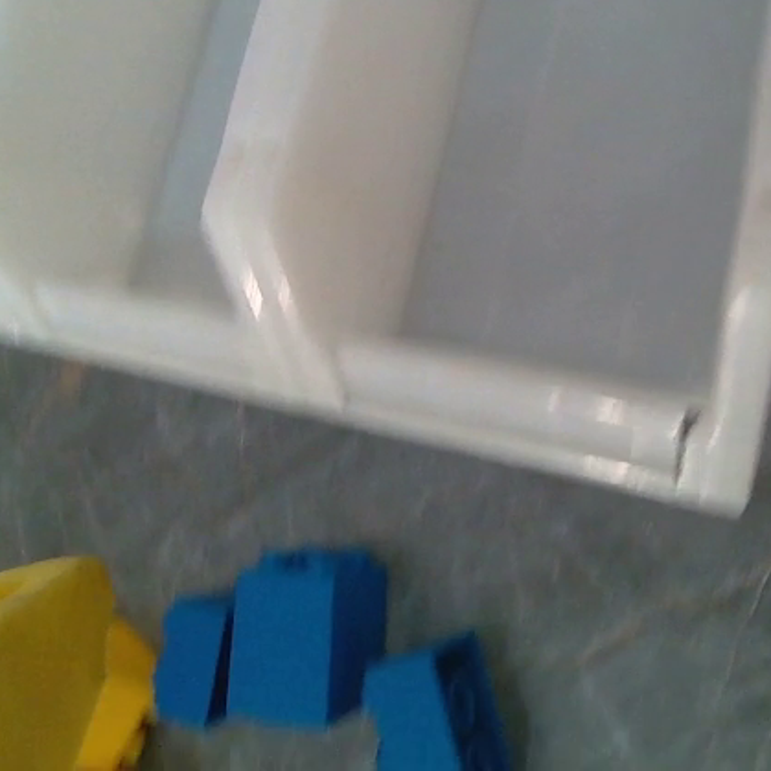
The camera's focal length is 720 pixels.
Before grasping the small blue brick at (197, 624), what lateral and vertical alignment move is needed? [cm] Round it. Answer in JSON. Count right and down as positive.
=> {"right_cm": -8, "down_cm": 9}
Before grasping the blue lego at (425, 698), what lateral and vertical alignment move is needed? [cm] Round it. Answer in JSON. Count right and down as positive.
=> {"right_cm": -1, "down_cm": 9}
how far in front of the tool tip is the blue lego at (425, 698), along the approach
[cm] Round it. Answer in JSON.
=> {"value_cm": 5}
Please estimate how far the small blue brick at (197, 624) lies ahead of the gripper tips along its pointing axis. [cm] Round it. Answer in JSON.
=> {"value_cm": 8}
